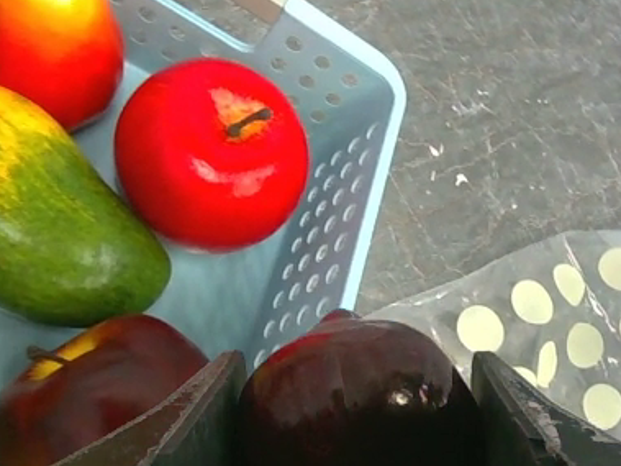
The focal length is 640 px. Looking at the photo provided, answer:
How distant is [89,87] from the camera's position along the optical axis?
0.266 m

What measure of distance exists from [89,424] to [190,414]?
4.27 inches

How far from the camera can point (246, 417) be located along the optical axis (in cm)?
12.4

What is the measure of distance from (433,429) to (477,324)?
0.257m

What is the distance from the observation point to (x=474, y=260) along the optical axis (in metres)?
0.393

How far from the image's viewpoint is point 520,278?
38.4 centimetres

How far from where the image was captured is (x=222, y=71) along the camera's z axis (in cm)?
26.4

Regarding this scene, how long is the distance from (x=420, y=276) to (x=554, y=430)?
27.8cm

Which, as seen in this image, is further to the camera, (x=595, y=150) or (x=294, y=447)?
(x=595, y=150)

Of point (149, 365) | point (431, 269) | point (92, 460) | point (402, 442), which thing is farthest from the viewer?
point (431, 269)

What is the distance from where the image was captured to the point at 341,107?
12.16 inches

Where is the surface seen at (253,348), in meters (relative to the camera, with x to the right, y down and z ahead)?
(-0.026, 0.053, 0.293)

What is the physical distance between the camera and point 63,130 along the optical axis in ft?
0.826

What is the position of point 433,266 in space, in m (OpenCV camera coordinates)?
(0.073, 0.020, 0.376)

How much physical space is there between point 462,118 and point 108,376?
30.2 centimetres

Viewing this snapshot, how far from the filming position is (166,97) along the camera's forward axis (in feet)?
0.830

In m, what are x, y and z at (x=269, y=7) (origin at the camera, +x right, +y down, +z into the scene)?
(-0.016, -0.093, 0.275)

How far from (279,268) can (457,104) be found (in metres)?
0.194

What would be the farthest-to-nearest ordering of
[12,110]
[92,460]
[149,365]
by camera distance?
[12,110]
[149,365]
[92,460]

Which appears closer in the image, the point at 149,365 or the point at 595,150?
the point at 149,365

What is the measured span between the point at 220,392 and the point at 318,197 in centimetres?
19.9

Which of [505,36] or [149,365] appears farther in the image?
[505,36]

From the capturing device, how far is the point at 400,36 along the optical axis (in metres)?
0.425
